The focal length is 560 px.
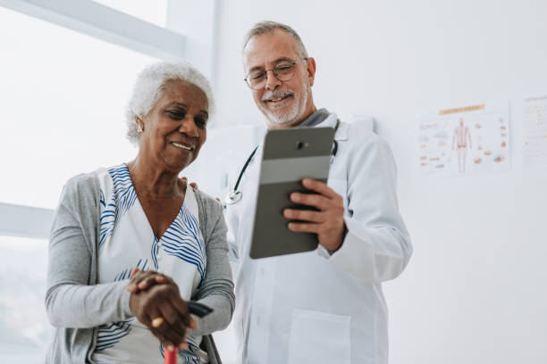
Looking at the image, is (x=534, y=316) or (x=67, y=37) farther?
(x=67, y=37)

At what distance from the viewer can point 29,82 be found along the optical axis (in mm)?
2457

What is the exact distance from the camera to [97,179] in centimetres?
130

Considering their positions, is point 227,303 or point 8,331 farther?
point 8,331

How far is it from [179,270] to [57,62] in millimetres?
1706

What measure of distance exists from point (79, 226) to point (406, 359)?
5.08 ft

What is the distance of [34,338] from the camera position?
2.38 m

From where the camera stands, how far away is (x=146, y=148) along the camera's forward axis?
141 centimetres

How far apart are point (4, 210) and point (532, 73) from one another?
7.01ft

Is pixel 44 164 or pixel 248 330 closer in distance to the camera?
pixel 248 330

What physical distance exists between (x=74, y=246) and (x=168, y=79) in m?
0.48

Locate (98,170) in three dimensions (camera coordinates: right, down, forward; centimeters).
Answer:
(-43, -3, 138)

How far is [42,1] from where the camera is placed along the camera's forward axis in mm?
2449

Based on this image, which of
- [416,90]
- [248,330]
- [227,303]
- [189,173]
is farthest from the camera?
[189,173]

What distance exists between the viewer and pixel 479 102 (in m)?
2.21

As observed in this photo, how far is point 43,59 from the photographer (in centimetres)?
253

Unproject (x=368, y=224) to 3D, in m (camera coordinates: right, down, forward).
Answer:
(0.24, 0.11, 1.41)

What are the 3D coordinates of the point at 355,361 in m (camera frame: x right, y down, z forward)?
(0.21, 0.46, 1.43)

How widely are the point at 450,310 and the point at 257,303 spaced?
987 mm

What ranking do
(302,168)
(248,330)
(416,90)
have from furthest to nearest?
(416,90)
(248,330)
(302,168)

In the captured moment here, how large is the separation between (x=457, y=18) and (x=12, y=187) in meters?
1.99

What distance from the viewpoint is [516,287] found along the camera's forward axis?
205 cm

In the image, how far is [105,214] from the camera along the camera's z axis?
125cm
